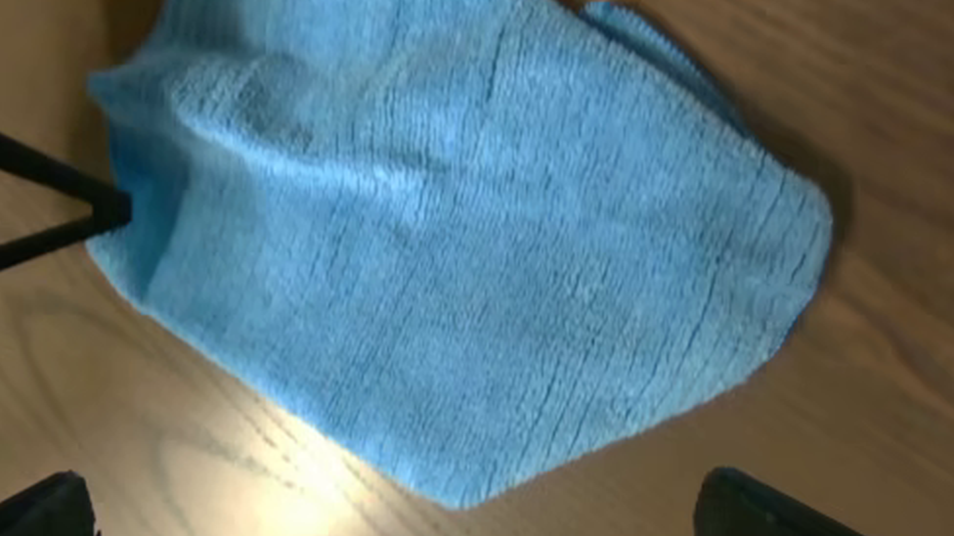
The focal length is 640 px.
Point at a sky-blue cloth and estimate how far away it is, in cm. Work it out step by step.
Position in the image: (476, 233)
Edges: (161, 19), (732, 386)
Size in the image = √((732 - 161)² + (386 - 19)²) = 679 px
Actual size ≈ 30.3 cm
Distance = focal length · actual size / size in the image = 640 · 30.3 / 679 = 28.6 cm
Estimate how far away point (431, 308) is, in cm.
27.1
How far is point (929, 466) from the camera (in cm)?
21.9
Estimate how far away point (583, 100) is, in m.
0.231
